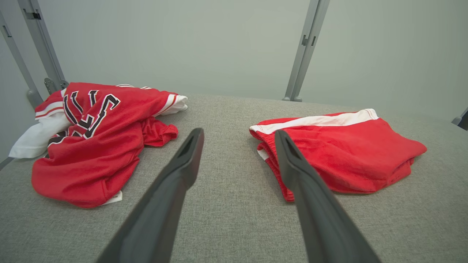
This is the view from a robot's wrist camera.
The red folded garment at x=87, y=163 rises 7.2 centimeters from the table.
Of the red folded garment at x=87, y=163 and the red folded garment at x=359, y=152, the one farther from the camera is the red folded garment at x=359, y=152.
